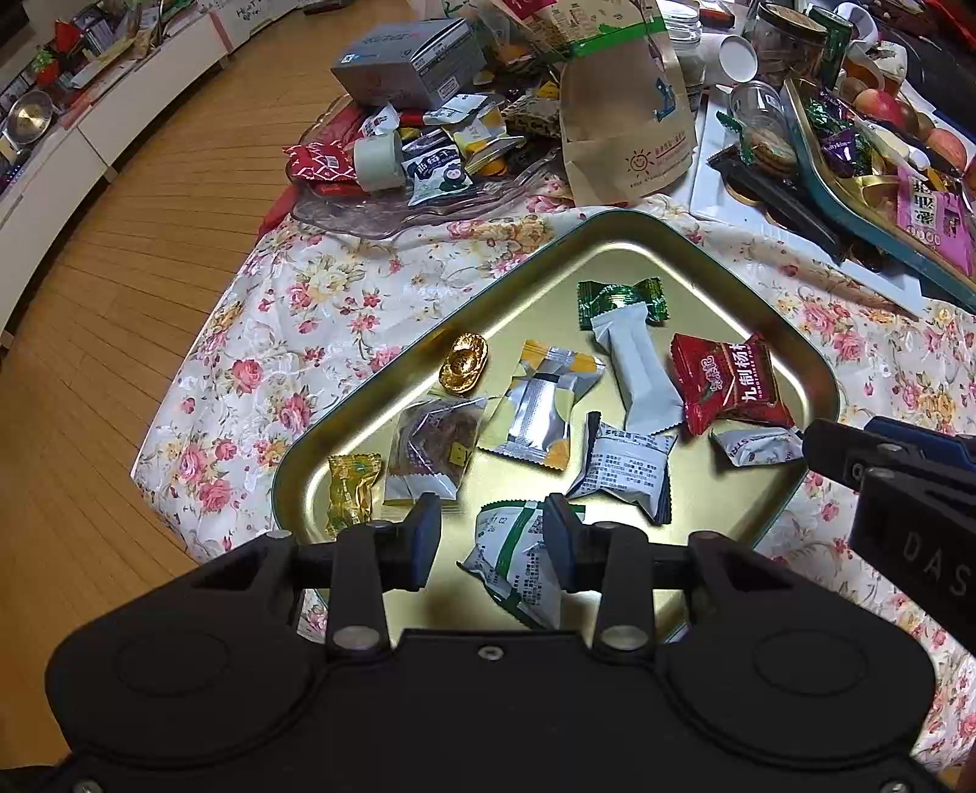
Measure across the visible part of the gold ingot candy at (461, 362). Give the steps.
Real span ≈ 2.4 cm
Opposite edges: (447, 355), (482, 373)
Span in pixels = √((482 - 447)² + (373 - 355)²) = 39 px
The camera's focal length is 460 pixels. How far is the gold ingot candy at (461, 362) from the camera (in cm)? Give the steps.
Distance from the camera = focal length · real span / span in pixels = 460 · 2.4 / 39 = 28.3 cm
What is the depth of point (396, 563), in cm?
9.3
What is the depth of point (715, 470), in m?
0.24
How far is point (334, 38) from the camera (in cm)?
119.8
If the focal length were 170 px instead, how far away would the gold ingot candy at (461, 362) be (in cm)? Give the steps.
Distance from the camera = focal length · real span / span in pixels = 170 · 2.4 / 39 = 10.5 cm
